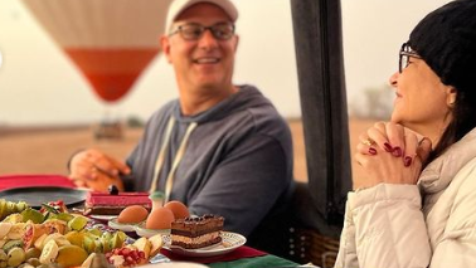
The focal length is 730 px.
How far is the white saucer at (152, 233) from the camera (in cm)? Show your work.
Endpoints: (135, 230), (169, 233)
Physical size: about 6.7 cm
Size in pixels = sqrt((169 - 135)^2 + (233 - 230)^2) = 34 px
Depth = focal length * physical size / size in pixels = 730 * 6.7 / 34 = 143.9 cm
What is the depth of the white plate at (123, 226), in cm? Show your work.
Endpoints: (107, 222), (137, 226)
Physical size: about 6.2 cm
Size in pixels = sqrt((137 - 107)^2 + (226 - 222)^2) = 30 px
Depth = focal length * physical size / size in pixels = 730 * 6.2 / 30 = 150.9 cm
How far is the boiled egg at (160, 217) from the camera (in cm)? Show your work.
Endpoints: (146, 219), (174, 219)
Physical size: about 5.5 cm
Size in pixels = 174 - 146 = 28 px
Depth = focal length * physical size / size in pixels = 730 * 5.5 / 28 = 143.4 cm
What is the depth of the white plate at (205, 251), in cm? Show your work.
Endpoints: (162, 247), (246, 242)
Physical size: about 14.8 cm
Size in pixels = sqrt((246 - 162)^2 + (247 - 242)^2) = 84 px
Depth = focal length * physical size / size in pixels = 730 * 14.8 / 84 = 128.6 cm
